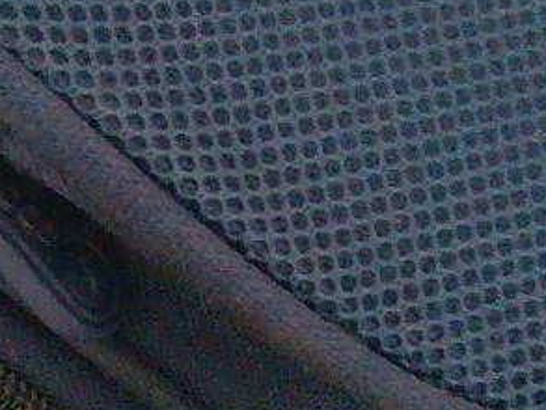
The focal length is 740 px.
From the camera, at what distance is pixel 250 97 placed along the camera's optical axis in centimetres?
6.9

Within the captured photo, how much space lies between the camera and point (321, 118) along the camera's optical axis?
7.2 cm

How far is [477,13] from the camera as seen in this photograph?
3.08 inches

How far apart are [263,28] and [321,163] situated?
14 mm

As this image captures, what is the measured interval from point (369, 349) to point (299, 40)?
3.0 cm

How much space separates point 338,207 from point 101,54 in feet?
0.09

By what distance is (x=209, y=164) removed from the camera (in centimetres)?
6.8

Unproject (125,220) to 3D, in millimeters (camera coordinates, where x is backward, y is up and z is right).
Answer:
(-65, -1, -13)

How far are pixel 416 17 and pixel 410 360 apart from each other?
3.3cm

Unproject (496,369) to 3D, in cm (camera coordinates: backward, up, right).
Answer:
(-7.3, -1.6, 2.1)

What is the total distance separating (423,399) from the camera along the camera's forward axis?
0.229ft

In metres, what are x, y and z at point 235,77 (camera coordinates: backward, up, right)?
(-0.069, 0.012, -0.004)

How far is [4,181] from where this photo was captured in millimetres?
70

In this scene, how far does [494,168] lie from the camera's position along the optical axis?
0.250 feet

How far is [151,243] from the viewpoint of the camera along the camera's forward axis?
6.5 cm

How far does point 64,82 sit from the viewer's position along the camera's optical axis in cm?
6.4
